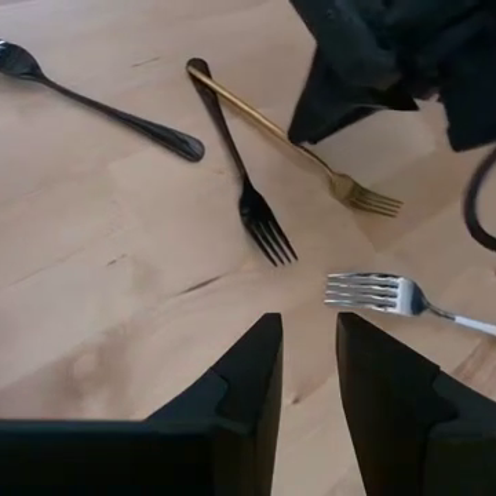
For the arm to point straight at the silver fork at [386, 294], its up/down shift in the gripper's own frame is 7 centimetres down.
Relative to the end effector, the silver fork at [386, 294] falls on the right.
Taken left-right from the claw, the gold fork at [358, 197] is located 6 centimetres to the right.
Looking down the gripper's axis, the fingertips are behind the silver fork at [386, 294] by 16 centimetres.
